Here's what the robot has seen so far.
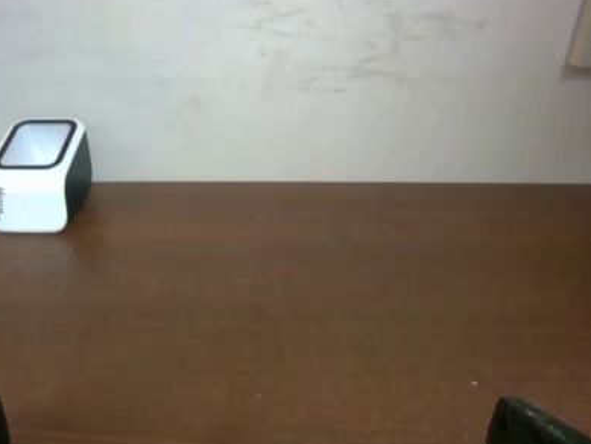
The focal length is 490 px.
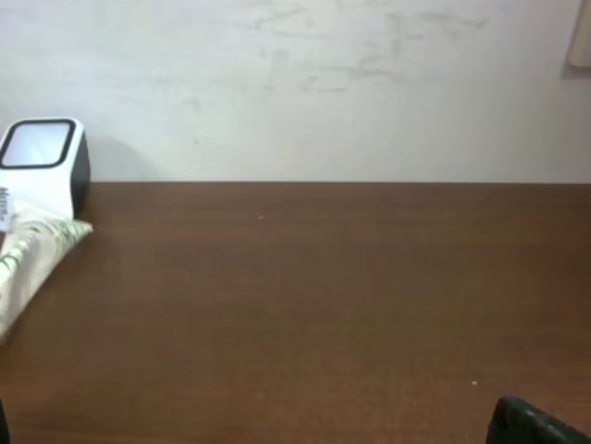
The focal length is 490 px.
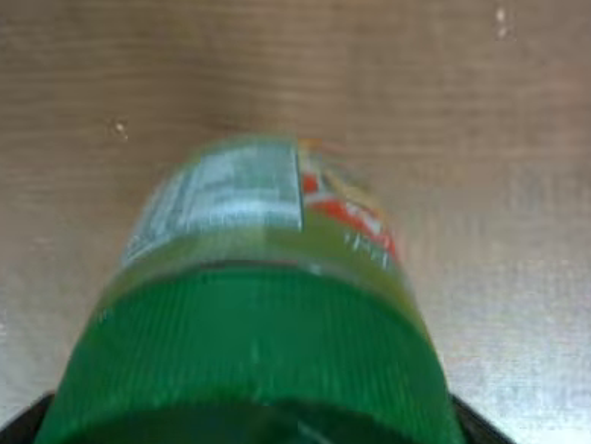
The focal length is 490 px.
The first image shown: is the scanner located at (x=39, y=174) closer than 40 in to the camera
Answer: Yes.
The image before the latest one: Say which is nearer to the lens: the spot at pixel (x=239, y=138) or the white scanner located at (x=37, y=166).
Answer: The white scanner located at (x=37, y=166).
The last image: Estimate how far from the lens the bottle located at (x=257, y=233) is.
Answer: 3.1 in.
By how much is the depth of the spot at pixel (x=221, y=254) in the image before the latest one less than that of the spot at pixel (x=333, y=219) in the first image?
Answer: 2.9 in.
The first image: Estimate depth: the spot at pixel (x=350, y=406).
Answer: 12.4 in.
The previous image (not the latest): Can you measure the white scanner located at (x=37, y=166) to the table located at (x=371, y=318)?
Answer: 14.3 in.
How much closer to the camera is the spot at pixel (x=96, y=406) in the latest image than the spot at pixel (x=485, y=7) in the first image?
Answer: 19.5 in.
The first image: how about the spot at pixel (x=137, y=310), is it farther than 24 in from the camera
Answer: No.
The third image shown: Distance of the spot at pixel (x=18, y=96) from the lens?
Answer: 7.1 in.
